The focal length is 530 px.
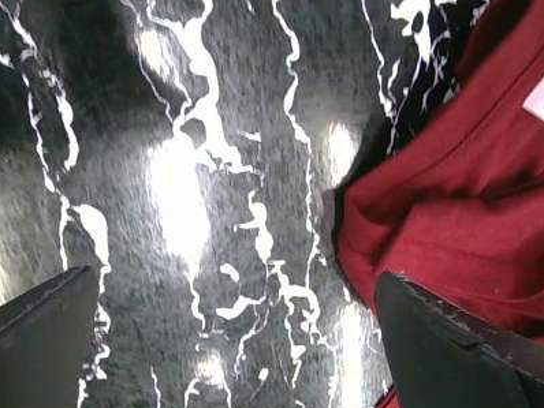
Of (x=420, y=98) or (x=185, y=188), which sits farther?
(x=420, y=98)

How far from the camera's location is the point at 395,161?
236mm

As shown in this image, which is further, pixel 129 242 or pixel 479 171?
pixel 479 171

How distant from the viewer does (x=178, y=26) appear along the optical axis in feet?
0.619

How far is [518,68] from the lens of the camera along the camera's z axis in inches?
8.54

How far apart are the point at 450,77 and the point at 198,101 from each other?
12.1 centimetres

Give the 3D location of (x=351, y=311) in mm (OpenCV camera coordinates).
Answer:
(42, 57, 283)

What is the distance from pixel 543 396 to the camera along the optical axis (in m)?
0.069

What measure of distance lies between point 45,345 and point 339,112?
6.31 inches

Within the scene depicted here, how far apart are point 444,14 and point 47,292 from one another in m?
0.200

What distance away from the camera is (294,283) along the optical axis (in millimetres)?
259

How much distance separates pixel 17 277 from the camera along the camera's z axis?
0.651ft

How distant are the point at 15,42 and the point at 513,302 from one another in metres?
0.256

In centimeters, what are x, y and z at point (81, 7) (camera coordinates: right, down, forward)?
(-6.3, -6.5, 17.2)

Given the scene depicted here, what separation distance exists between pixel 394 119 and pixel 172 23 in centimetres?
11.0

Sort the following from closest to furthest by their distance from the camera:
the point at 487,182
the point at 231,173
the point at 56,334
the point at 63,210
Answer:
1. the point at 56,334
2. the point at 63,210
3. the point at 231,173
4. the point at 487,182

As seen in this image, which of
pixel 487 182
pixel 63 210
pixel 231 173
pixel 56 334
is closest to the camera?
pixel 56 334

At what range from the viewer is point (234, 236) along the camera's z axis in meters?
0.233

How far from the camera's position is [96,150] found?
7.60 inches

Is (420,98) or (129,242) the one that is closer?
(129,242)

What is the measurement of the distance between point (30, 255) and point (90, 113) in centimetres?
6.0

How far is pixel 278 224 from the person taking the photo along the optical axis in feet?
0.790

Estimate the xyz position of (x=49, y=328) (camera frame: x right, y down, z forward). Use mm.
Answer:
(-47, 27, 110)
